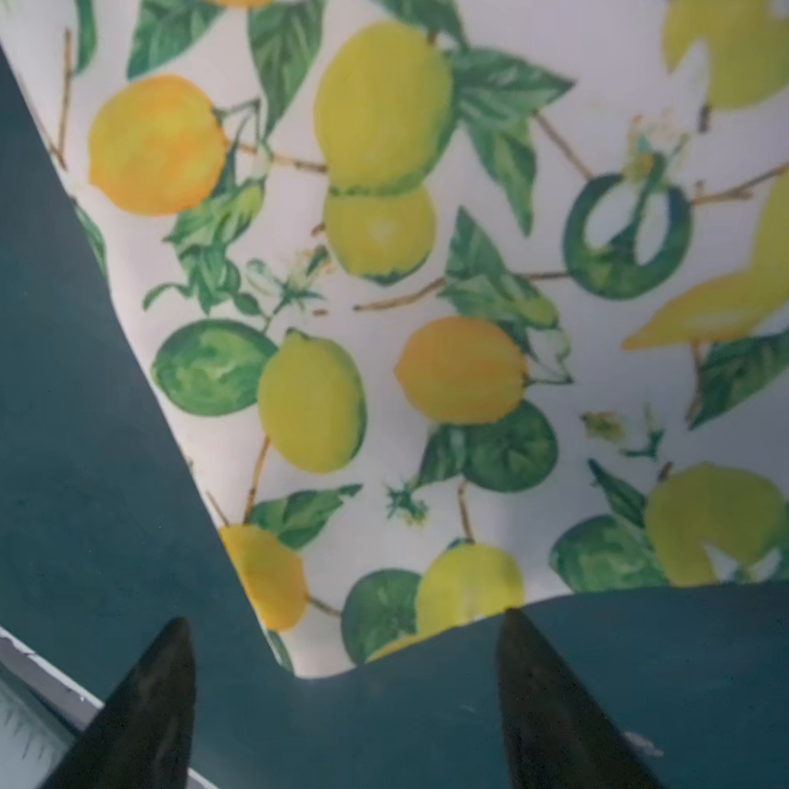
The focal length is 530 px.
Fingertips to the lemon cloth at (585, 223), what's the distance? I need it in centimetres. Round it. Digits only.
Answer: 9
